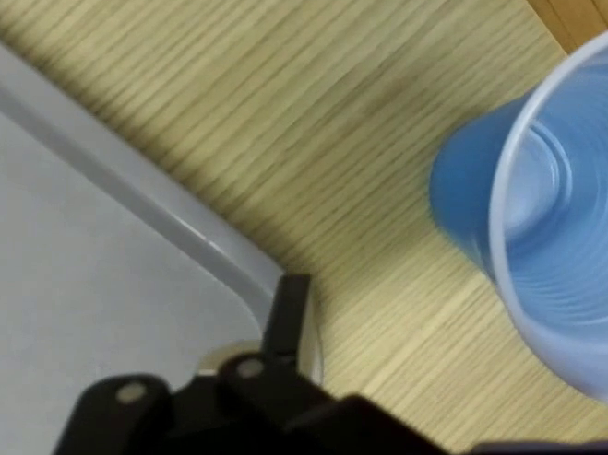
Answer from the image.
So is the spot at pixel [97, 230] further from the camera than 20 inches, would you say? Yes or no?
No.
So is the spot at pixel [365, 14] further from the camera than 4 inches, would you say? Yes or no?
Yes.
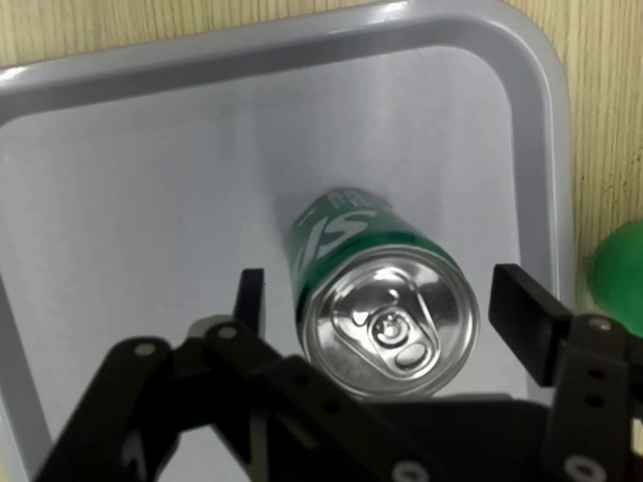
So is the spot at pixel [27, 254] further from the camera than 20 inches, would you say? Yes or no?
No.
So is the spot at pixel [538, 53] further from the camera than 20 inches, would you say? Yes or no?
No.
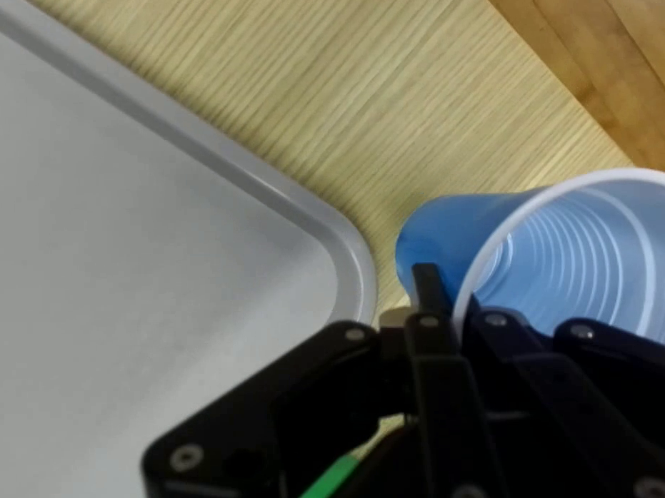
So is the spot at pixel [501, 75] further from the camera than 20 inches, would you say? Yes or no?
No.
So is the spot at pixel [231, 73] further from the camera than 5 inches, would you say? Yes or no?
Yes.
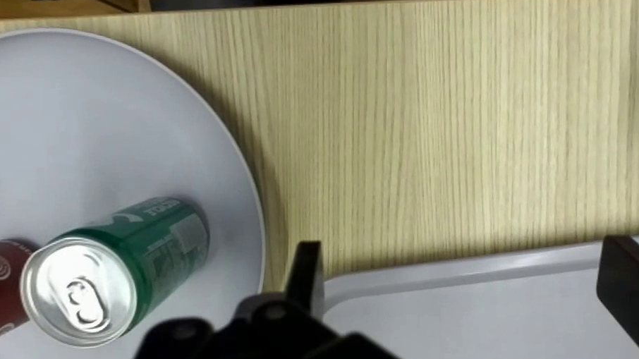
So is the spot at pixel [544, 84] further from the camera than 20 inches, would you say? Yes or no?
No.
So is the spot at pixel [575, 128] further from the camera than 9 inches, would you say? Yes or no?
Yes.
